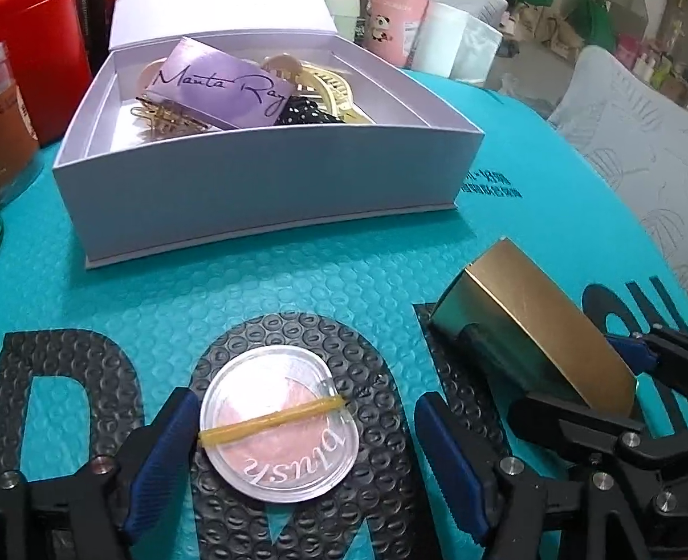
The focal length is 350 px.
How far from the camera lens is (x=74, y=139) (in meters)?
0.123

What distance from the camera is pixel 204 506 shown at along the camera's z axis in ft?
0.297

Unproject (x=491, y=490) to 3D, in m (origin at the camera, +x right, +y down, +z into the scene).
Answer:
(0.036, 0.048, 0.066)

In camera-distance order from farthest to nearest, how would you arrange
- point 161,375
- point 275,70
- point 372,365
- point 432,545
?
point 275,70 → point 372,365 → point 161,375 → point 432,545

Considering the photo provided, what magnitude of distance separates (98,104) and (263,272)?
0.174 metres

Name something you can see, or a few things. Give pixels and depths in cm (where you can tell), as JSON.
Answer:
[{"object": "teal bubble-textured mat", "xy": [203, 286], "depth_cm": 14.7}, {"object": "red canister", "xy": [39, 51]}, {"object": "open lavender box", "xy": [260, 199], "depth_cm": 15.9}, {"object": "round clear blush compact", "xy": [280, 439]}]

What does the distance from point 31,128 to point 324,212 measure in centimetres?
23.1

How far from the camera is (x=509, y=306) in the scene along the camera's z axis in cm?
12.4

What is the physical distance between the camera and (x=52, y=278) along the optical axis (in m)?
0.130

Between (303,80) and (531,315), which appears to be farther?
(303,80)

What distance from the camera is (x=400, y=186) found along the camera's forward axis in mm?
190

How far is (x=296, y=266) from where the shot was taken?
16.5cm

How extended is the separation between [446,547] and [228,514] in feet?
0.259

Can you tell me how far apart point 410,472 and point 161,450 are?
0.087 m

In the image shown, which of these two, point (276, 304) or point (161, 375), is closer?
point (161, 375)

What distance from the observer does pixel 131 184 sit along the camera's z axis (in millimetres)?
121

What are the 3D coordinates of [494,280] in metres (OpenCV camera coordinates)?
(0.060, -0.001, 0.131)

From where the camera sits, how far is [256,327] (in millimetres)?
140
